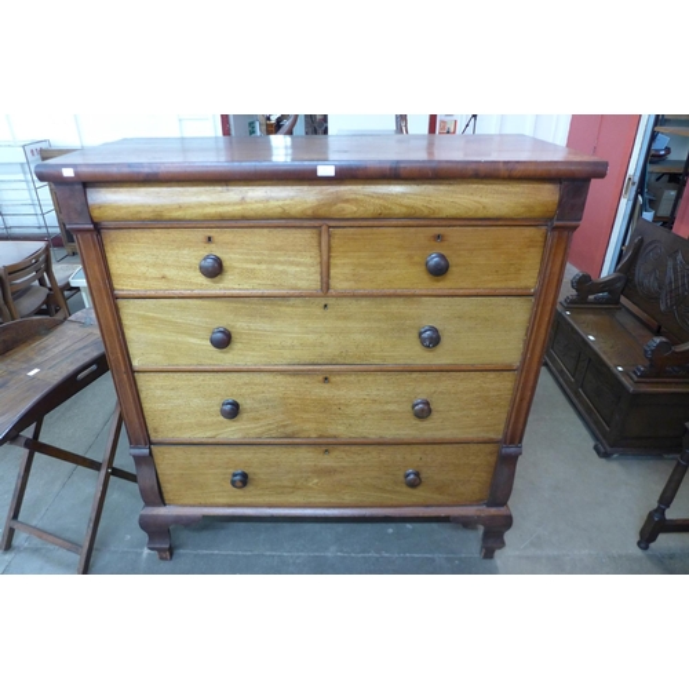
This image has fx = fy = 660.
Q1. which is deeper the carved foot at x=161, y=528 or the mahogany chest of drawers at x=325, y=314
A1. The carved foot.

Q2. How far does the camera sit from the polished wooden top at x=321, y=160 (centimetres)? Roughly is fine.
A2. Around 137 cm.

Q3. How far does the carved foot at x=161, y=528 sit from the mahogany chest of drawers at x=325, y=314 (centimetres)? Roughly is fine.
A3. Around 84 cm.

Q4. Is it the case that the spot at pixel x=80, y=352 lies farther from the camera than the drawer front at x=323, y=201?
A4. Yes.

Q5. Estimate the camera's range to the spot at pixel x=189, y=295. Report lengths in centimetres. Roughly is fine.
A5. Around 152 cm.

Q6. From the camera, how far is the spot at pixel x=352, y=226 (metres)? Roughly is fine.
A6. Around 1.44 m.

